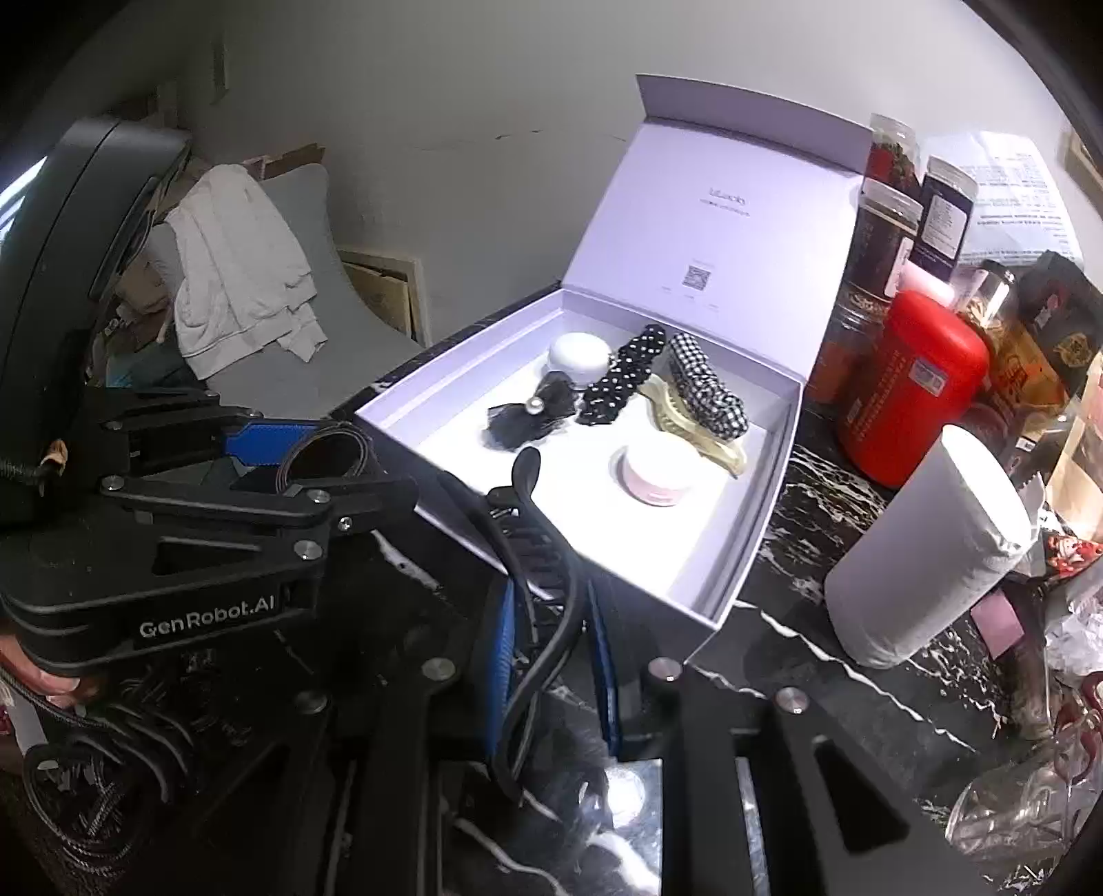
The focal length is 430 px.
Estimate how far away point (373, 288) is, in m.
0.905
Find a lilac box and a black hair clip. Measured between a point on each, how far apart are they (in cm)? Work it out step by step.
Lilac box: at (733, 194), depth ≈ 27.8 cm
Black hair clip: at (511, 424), depth ≈ 27.0 cm
Offset in the image plane ≈ 27.7 cm
Depth offset = 27.8 − 27.0 = 0.8 cm
Distance = √(offset in the image plane² + depth offset²) = √(27.7² + 0.8²) = 27.7 cm
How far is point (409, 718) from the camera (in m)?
0.061
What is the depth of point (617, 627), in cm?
9.4
